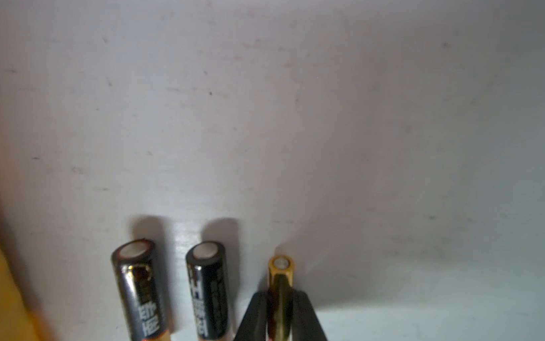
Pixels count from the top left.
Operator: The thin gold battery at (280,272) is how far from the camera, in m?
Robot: 0.081 m
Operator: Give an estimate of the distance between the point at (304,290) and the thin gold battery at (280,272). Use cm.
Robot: 1.9 cm
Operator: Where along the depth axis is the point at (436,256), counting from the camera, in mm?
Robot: 84 mm
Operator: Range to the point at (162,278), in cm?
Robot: 9.2 cm
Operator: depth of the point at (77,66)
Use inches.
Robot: 2.7 in
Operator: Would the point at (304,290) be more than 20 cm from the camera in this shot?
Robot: no
